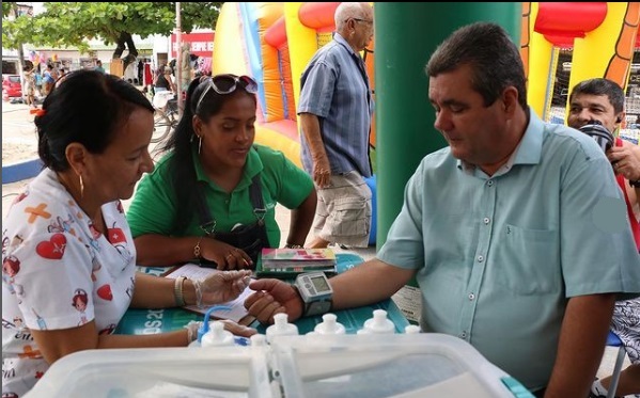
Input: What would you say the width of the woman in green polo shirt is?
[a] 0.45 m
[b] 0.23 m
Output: a
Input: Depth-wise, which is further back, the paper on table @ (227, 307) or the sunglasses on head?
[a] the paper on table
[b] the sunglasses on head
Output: b
